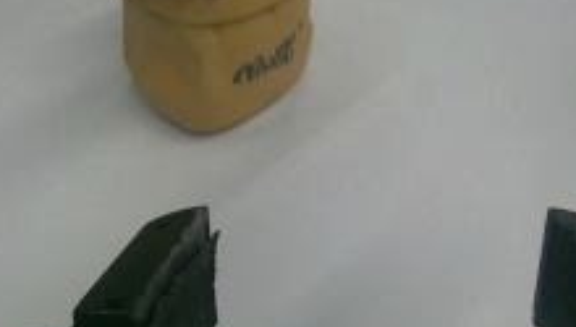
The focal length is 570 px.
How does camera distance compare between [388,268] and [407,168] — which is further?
[407,168]

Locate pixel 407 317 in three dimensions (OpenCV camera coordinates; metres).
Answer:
(0.046, 0.059, 0.212)

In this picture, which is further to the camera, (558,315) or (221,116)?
(221,116)

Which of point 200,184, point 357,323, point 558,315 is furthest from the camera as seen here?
point 200,184

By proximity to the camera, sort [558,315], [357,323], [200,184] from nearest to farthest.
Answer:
[558,315]
[357,323]
[200,184]

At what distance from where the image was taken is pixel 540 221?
23.9 centimetres

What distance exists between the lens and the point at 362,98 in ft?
0.91

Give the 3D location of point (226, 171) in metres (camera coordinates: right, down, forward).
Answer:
(-0.026, 0.004, 0.249)

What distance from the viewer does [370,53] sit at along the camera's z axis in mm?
295

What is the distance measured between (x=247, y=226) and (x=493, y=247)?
103 mm

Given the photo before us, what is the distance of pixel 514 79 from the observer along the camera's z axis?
0.944ft

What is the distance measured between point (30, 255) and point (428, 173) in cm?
16.7

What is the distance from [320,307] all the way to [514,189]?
105 mm

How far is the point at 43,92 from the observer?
10.70 inches

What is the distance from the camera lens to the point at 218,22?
215 millimetres

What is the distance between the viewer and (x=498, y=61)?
0.968 feet

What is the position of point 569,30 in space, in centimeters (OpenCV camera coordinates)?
(15.7, -7.4, 31.3)

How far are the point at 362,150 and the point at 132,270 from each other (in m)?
0.19

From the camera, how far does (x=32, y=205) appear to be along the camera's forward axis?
0.24 meters

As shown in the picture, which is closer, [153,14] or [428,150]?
[153,14]

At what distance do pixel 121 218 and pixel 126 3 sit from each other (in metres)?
0.08

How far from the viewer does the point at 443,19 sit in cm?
31.3

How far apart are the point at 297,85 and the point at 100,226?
0.369 feet
